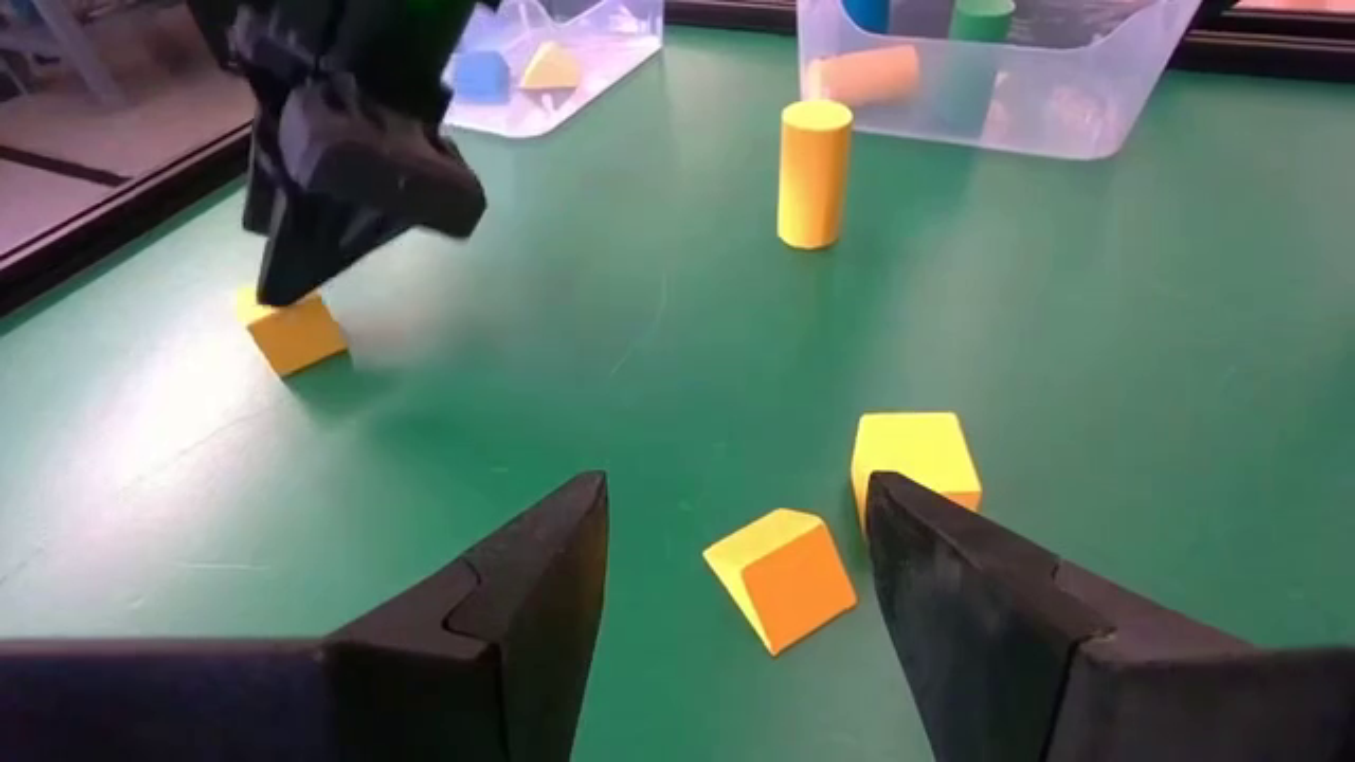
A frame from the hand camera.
> Using top-left origin pixel coordinates, which of the yellow wedge block seen at 911,443 or the yellow cylinder seen at 816,119 has the minimum vertical coordinate?
The yellow cylinder
> Suppose someone stood far beyond both objects, looking straight back toward the camera. Which would be nearer to them, the yellow wooden block seen at 773,561 or the yellow cylinder seen at 816,119?
The yellow cylinder
> After applying np.flipud to the image, which would appear higher, the yellow cylinder seen at 816,119 or the yellow wedge block seen at 911,443?
The yellow wedge block
